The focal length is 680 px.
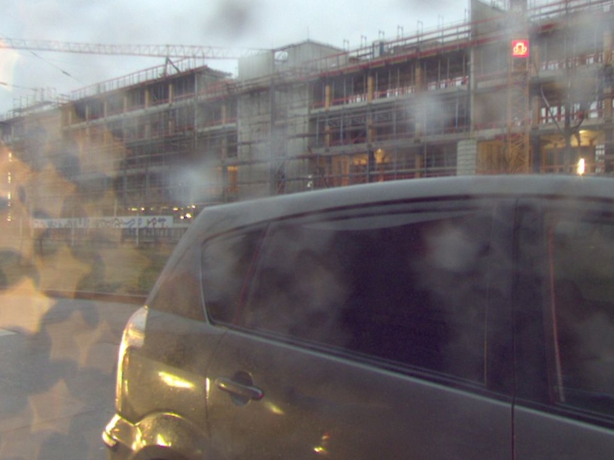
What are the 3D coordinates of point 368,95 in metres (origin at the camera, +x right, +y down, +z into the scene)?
(5.69, -11.84, 60.19)

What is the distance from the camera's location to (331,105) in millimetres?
63759

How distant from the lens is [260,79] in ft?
233

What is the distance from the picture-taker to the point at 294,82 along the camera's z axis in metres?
65.1

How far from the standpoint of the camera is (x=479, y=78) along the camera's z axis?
51.9 meters

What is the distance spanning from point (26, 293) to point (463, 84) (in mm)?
44721

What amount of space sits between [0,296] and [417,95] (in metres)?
46.2

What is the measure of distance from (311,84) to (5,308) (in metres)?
55.6

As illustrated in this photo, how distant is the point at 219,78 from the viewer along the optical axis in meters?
80.7

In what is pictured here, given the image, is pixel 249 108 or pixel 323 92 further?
pixel 249 108

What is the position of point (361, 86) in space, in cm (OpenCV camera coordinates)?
(554, -1390, 6674)

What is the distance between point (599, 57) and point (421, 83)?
4775 centimetres

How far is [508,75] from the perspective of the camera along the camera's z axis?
151 feet

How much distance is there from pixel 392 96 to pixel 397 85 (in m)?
6.27

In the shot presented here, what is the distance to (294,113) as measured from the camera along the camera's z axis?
67313mm

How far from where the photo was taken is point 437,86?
180 ft

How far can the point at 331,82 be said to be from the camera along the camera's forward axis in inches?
2496

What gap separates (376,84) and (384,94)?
157 centimetres

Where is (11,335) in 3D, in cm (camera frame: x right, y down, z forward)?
(-384, 134, 926)
